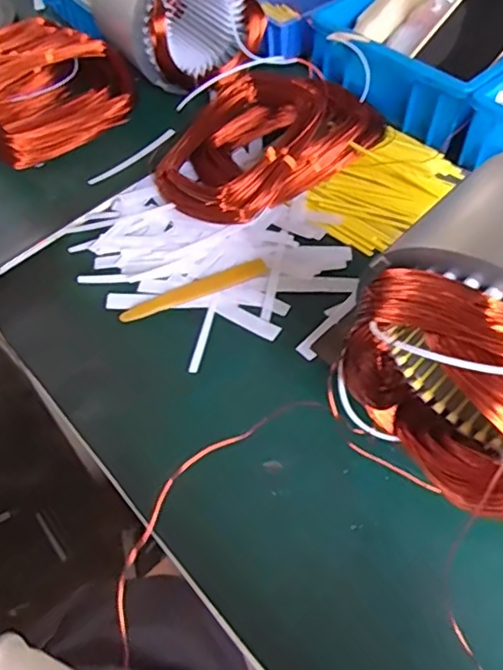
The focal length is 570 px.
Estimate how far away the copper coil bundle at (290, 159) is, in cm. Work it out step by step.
Endpoints: (163, 199), (349, 92)
True span ≈ 21.2 cm
Apparent span = √((349 − 163)² + (199 − 92)²) = 215 px
Distance from the camera = focal length × true span / apparent span = 570 × 21.2 / 215 = 56.2 cm
